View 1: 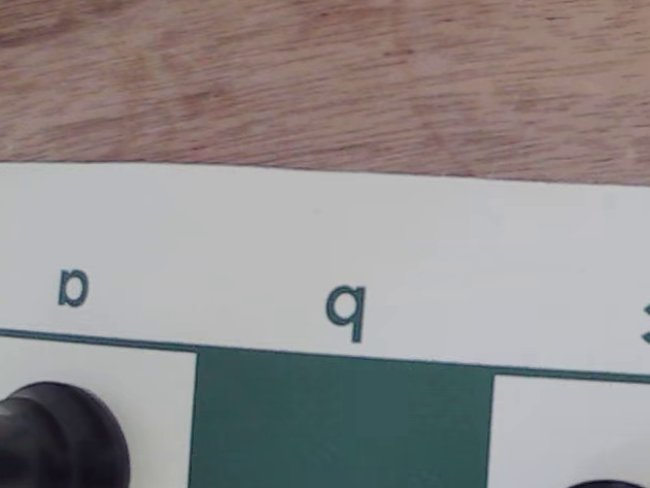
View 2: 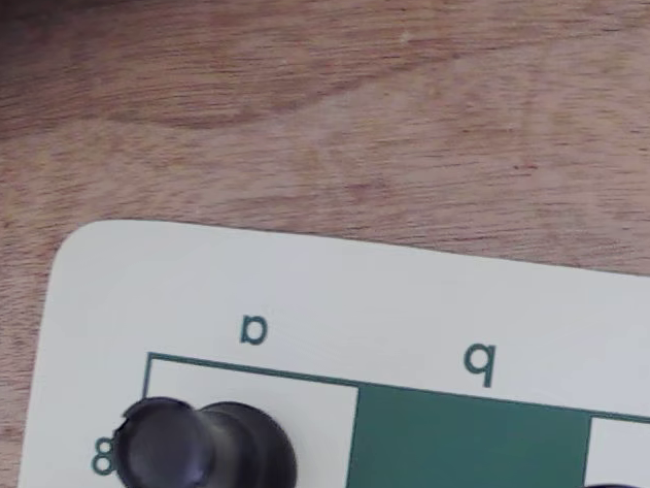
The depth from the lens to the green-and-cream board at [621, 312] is 19.4 cm.
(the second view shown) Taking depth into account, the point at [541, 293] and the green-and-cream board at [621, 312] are 1.3 cm apart.
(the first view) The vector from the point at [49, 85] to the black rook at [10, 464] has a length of 5.9 cm.
